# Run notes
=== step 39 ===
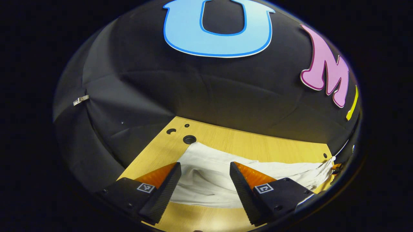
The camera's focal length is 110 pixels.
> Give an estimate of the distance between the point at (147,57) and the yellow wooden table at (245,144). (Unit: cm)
53.2 cm.
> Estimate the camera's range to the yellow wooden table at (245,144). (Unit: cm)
40.0 cm.
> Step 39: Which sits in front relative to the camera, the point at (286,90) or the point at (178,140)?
The point at (286,90).
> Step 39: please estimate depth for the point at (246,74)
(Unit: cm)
23.6 cm.
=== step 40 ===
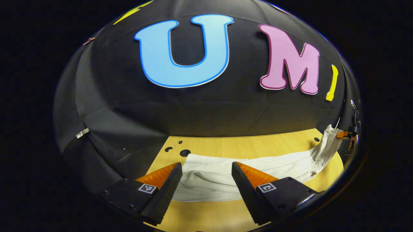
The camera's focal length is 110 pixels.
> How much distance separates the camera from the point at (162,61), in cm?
26.1 cm.
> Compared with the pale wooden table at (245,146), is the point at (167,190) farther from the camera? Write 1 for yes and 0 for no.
0
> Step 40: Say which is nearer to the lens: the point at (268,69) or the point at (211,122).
The point at (268,69).
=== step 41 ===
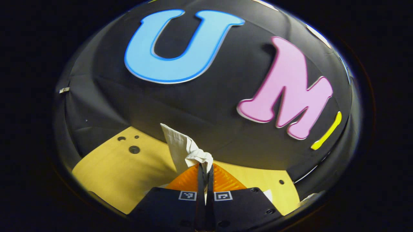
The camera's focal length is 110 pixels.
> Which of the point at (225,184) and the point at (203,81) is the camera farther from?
The point at (203,81).
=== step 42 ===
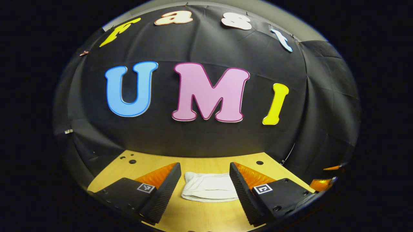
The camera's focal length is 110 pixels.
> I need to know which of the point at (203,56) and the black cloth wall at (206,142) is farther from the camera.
The black cloth wall at (206,142).
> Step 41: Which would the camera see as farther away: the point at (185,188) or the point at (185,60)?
The point at (185,60).
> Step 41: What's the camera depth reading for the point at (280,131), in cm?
27.6 cm.
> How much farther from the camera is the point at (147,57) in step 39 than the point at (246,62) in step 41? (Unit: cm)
5.9 cm.
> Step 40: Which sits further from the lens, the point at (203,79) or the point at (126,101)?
The point at (126,101).
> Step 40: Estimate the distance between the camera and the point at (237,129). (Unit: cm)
48.4 cm.
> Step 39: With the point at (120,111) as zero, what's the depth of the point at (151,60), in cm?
-14.0 cm.
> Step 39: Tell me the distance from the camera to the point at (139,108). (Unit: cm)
44.3 cm.
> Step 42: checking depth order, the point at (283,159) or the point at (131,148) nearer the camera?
The point at (131,148).
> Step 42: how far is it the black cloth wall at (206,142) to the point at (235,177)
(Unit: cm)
46.9 cm.
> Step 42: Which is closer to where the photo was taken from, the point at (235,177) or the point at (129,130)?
The point at (235,177).
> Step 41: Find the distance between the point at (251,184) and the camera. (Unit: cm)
37.4 cm.
